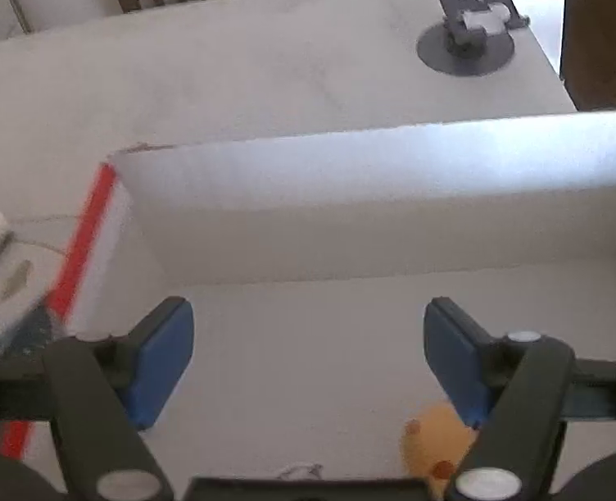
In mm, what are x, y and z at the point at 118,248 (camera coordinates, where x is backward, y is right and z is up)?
(-305, -97, -1)

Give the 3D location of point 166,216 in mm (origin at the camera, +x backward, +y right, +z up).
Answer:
(-331, -78, 18)

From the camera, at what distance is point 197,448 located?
31.3cm

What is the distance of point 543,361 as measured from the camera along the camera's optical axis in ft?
0.29

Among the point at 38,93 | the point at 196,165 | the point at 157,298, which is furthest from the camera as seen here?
the point at 38,93

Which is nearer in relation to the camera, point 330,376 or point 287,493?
point 287,493

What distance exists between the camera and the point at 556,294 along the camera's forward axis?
0.33 meters

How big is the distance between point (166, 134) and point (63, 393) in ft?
1.41

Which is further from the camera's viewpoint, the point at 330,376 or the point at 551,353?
the point at 330,376

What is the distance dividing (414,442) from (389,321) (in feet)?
0.32

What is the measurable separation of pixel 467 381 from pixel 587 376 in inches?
0.94

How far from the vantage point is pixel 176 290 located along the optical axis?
379 mm

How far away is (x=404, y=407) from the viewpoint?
1.013 ft

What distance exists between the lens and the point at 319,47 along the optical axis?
52.3 cm

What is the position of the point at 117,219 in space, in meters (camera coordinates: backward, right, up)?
(-0.304, -0.098, 0.015)

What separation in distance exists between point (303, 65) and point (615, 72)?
1.41 metres

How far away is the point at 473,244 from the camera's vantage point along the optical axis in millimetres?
332

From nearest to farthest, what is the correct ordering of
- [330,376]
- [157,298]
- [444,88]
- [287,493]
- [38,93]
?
1. [287,493]
2. [330,376]
3. [157,298]
4. [444,88]
5. [38,93]

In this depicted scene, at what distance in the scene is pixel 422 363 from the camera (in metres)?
0.32

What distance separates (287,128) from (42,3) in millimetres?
1162

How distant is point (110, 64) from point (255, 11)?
0.518 ft

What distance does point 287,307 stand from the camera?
0.36 meters

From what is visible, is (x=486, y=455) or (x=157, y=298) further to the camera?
(x=157, y=298)
